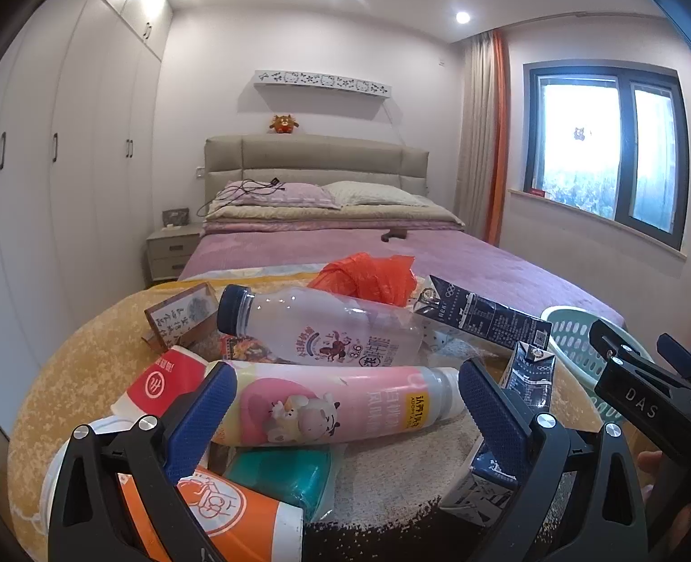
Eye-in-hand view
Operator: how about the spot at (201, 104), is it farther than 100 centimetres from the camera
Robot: yes
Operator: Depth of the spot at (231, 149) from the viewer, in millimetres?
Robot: That's 1738 millimetres.
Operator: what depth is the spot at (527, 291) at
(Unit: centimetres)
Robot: Looks like 92 centimetres.
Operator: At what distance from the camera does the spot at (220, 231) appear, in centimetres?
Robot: 135 centimetres, roughly.
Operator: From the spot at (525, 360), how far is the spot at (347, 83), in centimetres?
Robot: Roughly 240 centimetres.
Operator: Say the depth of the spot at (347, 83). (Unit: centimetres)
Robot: It's roughly 187 centimetres from the lens.
